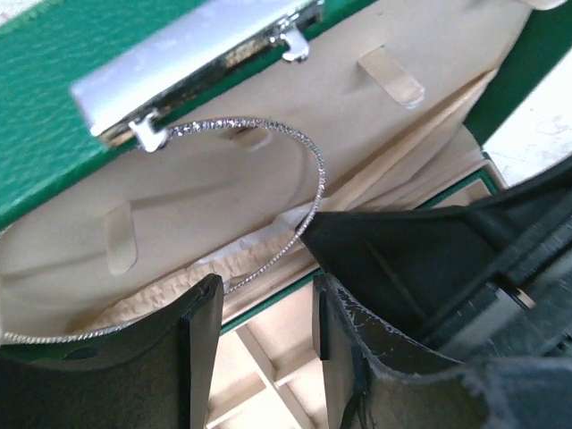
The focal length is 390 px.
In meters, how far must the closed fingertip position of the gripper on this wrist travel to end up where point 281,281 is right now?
0.066

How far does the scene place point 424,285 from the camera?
144mm

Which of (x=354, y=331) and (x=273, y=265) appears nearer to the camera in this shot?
(x=354, y=331)

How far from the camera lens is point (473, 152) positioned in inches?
8.30

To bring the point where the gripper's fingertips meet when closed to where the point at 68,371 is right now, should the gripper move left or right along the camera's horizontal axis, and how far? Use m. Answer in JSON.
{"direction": "left", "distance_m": 0.020}

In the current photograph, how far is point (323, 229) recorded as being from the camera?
0.176 metres

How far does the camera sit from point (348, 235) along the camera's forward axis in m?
0.169

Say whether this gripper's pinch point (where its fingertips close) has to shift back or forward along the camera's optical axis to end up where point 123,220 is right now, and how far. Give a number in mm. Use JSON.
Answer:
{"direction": "back", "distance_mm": 33}

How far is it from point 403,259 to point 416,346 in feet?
0.246

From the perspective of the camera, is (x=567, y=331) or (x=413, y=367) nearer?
(x=413, y=367)

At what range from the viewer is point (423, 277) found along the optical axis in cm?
14.5

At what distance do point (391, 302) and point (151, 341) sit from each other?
0.098m

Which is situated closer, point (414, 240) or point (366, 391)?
point (366, 391)

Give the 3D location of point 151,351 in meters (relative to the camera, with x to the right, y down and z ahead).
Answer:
(-0.026, 0.027, 0.074)

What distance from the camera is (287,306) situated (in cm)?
22.3

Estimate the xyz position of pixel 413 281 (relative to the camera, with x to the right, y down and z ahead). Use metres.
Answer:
(0.049, 0.026, 0.147)

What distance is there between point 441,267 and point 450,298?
0.47 inches

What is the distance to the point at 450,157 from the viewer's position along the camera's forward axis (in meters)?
0.210

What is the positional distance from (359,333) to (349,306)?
0.066ft

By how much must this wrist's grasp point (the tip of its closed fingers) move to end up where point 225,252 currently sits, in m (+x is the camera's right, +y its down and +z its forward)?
(-0.023, -0.008, 0.034)

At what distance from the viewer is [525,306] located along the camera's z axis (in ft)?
0.366

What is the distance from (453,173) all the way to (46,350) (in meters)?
0.214

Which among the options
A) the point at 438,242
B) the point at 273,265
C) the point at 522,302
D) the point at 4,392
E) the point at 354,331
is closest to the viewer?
the point at 4,392

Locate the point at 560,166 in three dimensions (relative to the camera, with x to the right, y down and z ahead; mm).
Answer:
(85, -15, 117)

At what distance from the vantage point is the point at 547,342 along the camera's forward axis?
0.101 meters

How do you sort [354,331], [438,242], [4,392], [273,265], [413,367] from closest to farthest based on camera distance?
1. [4,392]
2. [413,367]
3. [354,331]
4. [438,242]
5. [273,265]

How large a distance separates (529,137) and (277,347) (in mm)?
229
